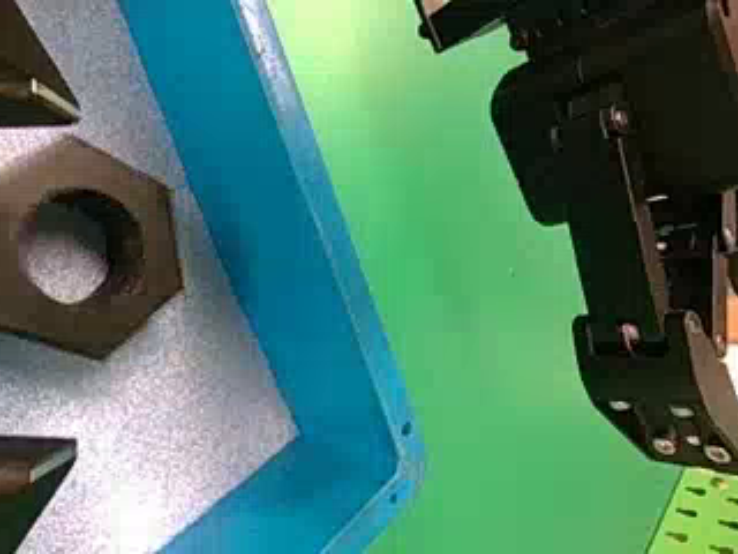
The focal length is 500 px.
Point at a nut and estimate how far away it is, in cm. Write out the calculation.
Location: (72, 176)
Edges: (52, 146), (83, 354)
Apparent span = √((83 − 52)² + (354 − 146)²) = 210 px
Actual span ≈ 9.4 cm
Depth = focal length × actual span ÷ apparent span = 500 × 9.4 ÷ 210 = 22.4 cm
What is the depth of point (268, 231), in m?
0.259
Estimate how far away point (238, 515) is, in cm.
27.4
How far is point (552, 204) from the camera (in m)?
0.145
